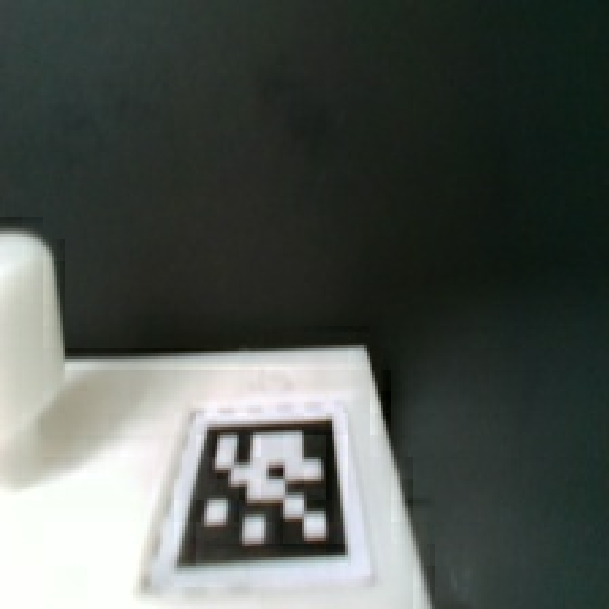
Looking through the camera, point 477,85 is about 8cm away.
In this image, the depth of point 430,218 is roughly 9cm.
The distance from the camera to point 129,183 is 8cm.
The camera sees point 156,112 at a depth of 8cm.
The depth at point 526,444 is 10cm.
The camera is separated from point 338,210 by 9cm.
The image puts point 284,129 at a depth of 8cm.
